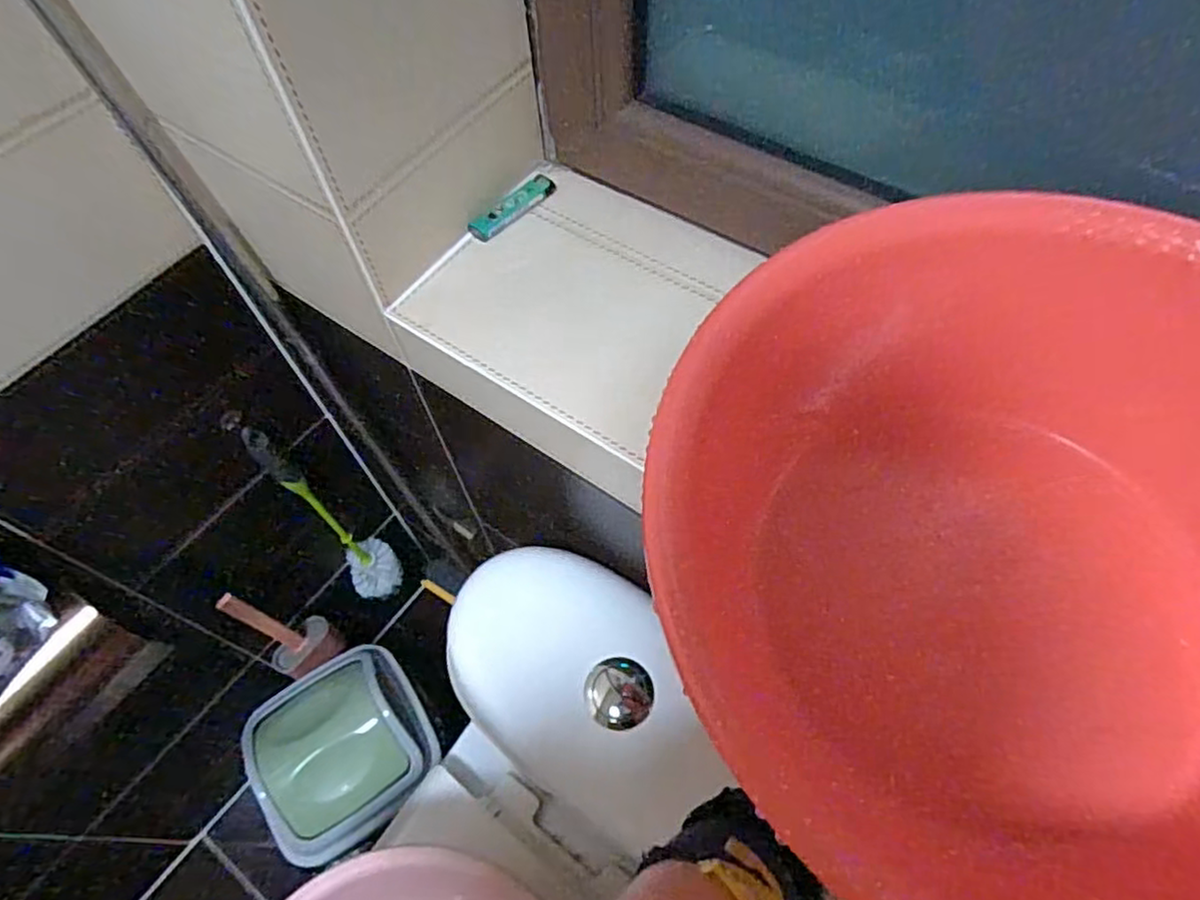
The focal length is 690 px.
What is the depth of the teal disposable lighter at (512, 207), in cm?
55.3
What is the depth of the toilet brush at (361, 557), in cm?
97.0
